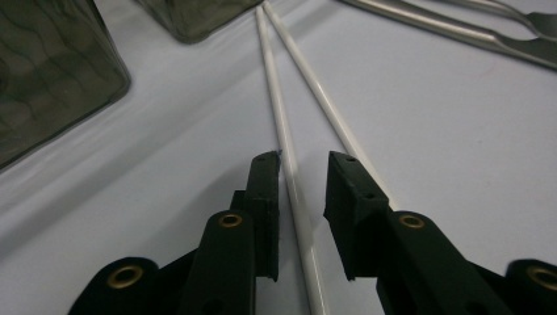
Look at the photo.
Of the two, the spot at (355, 194) and the metal cutlery at (460, 30), which one is farther back? Answer: metal cutlery at (460, 30)
How distant is the spot at (49, 93) from the metal cutlery at (460, 30) (m)? Answer: 0.206
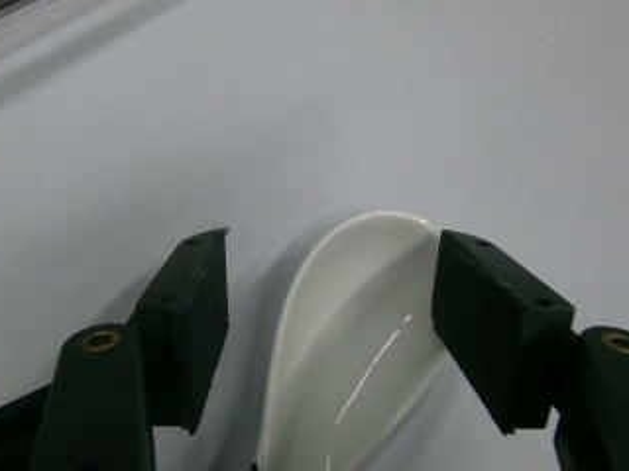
Of the two, the spot at (321, 154) and the white spoon at (350, 344), which one is farther back? Answer: spot at (321, 154)
How distant is the white spoon at (350, 344) from the spot at (533, 242) (m)? Answer: 0.081
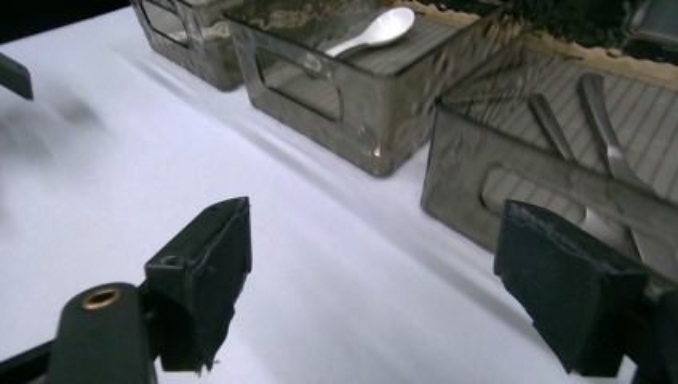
Of the two, the white spoon at (381, 28) and the spot at (635, 160), which one is farther back? Answer: white spoon at (381, 28)
How distant is the white spoon at (381, 28) from the spot at (410, 47) (m)? Answer: 0.036
